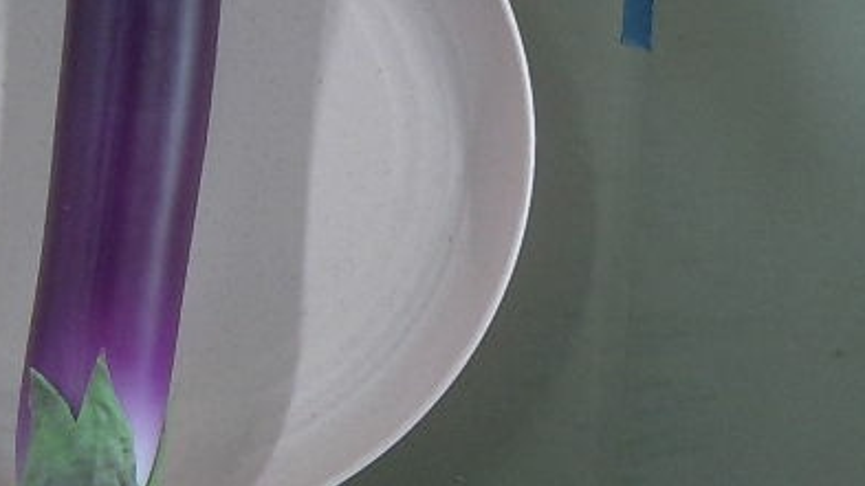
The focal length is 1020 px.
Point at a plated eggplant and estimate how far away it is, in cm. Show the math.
Pixel: (126, 126)
Opposite edges: (52, 154), (201, 169)
Span in pixels = sqrt((201 - 52)**2 + (169 - 154)**2) = 150 px
Real span ~ 3.8 cm
Depth = focal length * real span / span in pixels = 1020 * 3.8 / 150 = 25.8 cm
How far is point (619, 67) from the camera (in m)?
0.336
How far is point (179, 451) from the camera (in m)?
0.298
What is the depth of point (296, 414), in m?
0.304
